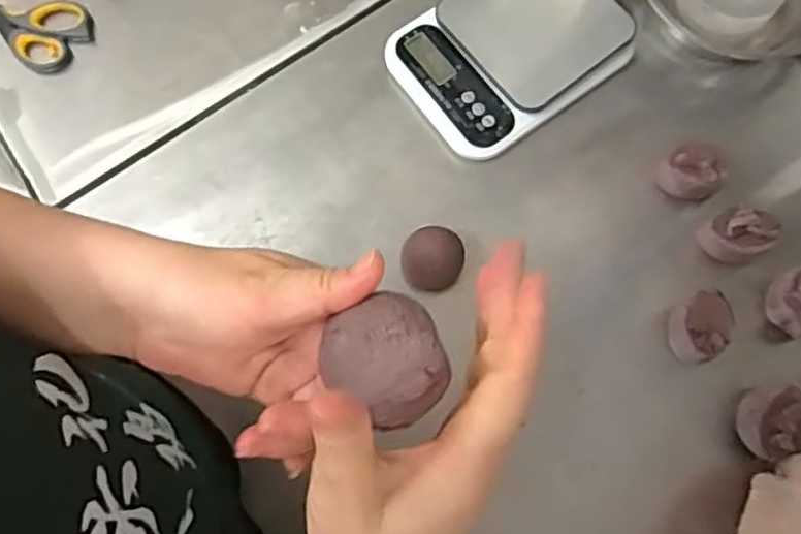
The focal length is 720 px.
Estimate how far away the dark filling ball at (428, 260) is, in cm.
59.5
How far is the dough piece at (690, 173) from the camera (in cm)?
61.3
